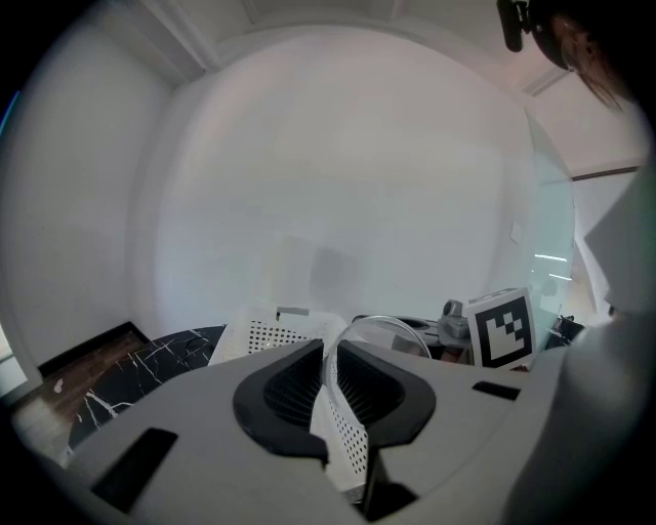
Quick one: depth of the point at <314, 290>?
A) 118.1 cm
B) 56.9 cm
B)

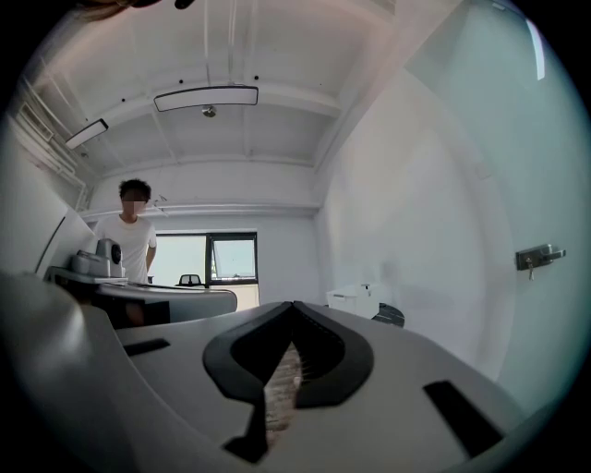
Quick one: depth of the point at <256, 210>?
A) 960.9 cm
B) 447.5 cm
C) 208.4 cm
C)

